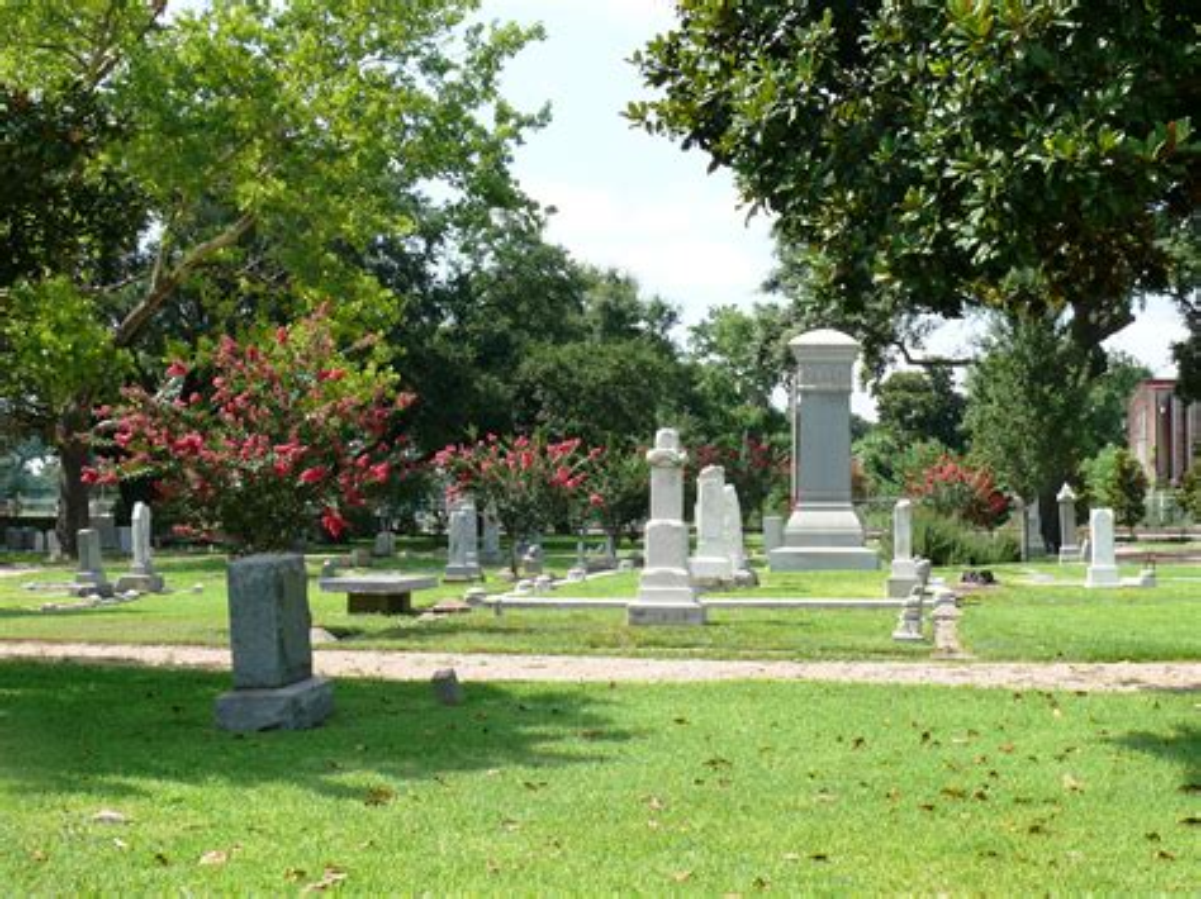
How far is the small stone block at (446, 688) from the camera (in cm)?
1199.2
